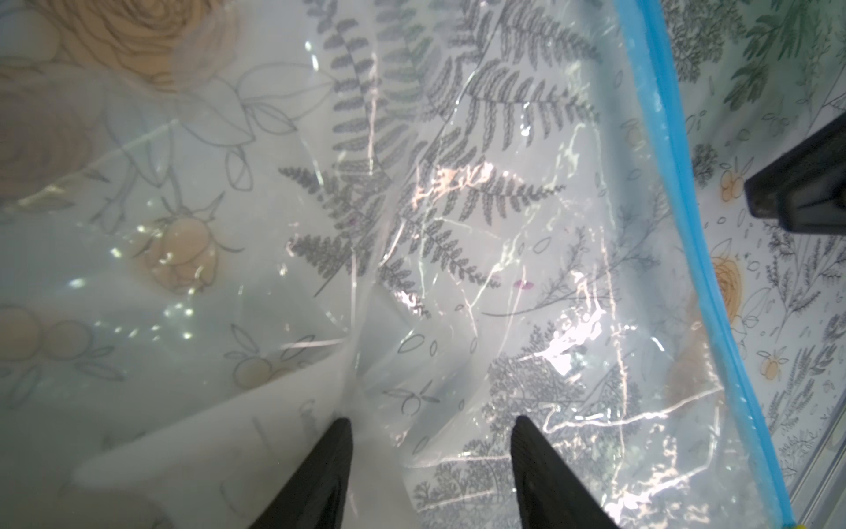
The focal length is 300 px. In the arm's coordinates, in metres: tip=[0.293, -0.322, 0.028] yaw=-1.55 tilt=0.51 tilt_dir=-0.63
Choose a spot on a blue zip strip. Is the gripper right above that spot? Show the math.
Blue zip strip: at (659, 59)
Where the gripper would land: (419, 415)
Offset right in the picture: about 0.098 m
Offset up in the picture: about 0.125 m
Picture right, in the arm's axes = (cos(yaw), sin(yaw)) = (cos(-1.55), sin(-1.55)) = (0.021, -1.000)
Picture up, in the arm's axes = (-sin(yaw), cos(yaw)) = (1.000, 0.021)
Move = offset right * picture right + offset up * picture up = 0.098 * (0.021, -1.000) + 0.125 * (1.000, 0.021) = (0.127, -0.095) m
New position = tip + move = (0.293, -0.322) + (0.127, -0.095) = (0.420, -0.417) m
Distance to move = sqrt(0.127^2 + (-0.095)^2) = 0.159 m
Lined up (within 0.02 m)? 0.159 >= 0.02, so no
